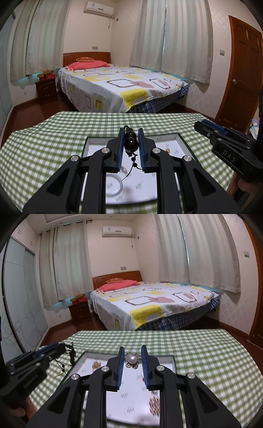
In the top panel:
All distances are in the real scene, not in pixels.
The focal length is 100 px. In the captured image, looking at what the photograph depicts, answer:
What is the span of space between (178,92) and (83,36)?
248.7 centimetres

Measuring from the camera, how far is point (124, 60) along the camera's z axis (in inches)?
94.36

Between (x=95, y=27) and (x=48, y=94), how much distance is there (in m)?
2.031

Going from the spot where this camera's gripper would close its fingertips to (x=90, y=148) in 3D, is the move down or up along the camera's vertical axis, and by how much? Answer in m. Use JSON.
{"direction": "down", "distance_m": 0.103}

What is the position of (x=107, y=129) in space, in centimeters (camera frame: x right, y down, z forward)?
(-10.4, 9.6, 41.4)

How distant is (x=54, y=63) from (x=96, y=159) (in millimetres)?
2391

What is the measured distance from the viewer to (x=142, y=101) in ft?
2.246

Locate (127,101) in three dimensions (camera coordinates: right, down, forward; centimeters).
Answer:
(-2.5, -2.6, 58.0)

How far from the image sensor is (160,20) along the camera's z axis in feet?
4.489

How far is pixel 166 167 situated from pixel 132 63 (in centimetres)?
231.1

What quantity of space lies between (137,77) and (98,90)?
0.556 metres

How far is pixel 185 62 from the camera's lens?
1.371 metres

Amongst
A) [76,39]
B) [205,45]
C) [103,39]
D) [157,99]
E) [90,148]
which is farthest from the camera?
[103,39]

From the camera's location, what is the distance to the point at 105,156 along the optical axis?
0.068m

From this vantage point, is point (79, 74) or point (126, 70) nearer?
point (79, 74)

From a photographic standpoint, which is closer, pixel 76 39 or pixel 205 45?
pixel 205 45

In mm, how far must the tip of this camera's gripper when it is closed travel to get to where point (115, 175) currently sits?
171

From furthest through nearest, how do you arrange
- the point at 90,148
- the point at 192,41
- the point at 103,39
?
the point at 103,39, the point at 192,41, the point at 90,148

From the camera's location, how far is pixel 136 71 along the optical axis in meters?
1.595

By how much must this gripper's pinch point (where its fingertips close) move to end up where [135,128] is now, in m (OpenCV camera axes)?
(0.018, 0.062, 0.304)

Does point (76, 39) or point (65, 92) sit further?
point (76, 39)

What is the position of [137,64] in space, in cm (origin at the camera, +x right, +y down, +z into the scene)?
(13.0, -89.6, 205.3)

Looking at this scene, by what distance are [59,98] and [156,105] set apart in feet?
6.354

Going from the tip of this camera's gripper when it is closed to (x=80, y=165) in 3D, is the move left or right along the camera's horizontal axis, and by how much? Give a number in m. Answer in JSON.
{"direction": "left", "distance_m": 0.038}

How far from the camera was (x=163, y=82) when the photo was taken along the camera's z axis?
1.159 metres

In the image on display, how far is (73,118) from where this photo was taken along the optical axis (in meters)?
0.454

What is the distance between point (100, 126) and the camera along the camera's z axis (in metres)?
0.428
